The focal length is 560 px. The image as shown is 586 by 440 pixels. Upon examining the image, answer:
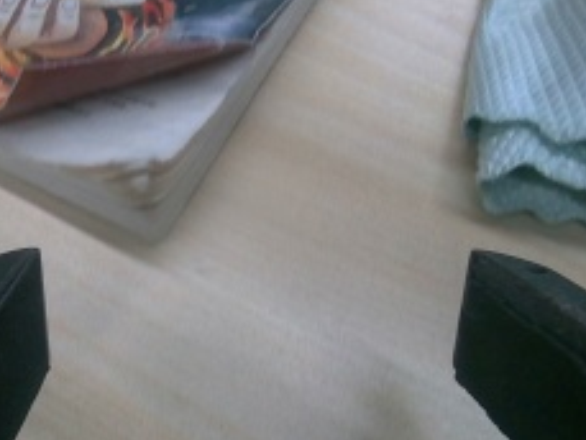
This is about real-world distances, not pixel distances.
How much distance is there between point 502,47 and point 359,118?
1.66 inches

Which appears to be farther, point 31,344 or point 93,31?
point 93,31

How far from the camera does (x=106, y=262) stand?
5.11 inches

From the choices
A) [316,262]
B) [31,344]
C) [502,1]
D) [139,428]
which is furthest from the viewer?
[502,1]

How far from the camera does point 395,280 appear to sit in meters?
0.137

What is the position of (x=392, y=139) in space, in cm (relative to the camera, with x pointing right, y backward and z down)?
(2.6, -15.7, -2.2)

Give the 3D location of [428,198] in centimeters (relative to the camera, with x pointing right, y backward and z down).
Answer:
(3.3, -14.9, -0.5)

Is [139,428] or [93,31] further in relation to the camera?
[93,31]

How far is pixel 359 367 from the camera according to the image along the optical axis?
125 mm

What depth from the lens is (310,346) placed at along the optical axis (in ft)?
0.413

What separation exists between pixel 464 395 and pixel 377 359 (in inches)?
0.76

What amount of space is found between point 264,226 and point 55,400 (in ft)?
0.209

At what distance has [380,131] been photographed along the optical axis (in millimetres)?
158

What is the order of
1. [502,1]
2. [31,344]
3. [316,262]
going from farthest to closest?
1. [502,1]
2. [316,262]
3. [31,344]

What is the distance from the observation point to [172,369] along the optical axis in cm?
11.9

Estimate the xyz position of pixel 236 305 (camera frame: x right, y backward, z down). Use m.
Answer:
(-0.013, -0.128, 0.020)

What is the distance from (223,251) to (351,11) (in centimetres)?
9.2

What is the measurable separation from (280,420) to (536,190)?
8.2 centimetres

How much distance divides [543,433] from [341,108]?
0.103 meters

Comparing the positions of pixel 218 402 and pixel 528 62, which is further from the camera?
pixel 528 62

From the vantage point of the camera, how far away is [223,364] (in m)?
0.121

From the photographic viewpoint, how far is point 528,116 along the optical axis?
0.141 meters

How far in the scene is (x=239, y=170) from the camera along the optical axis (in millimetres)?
147
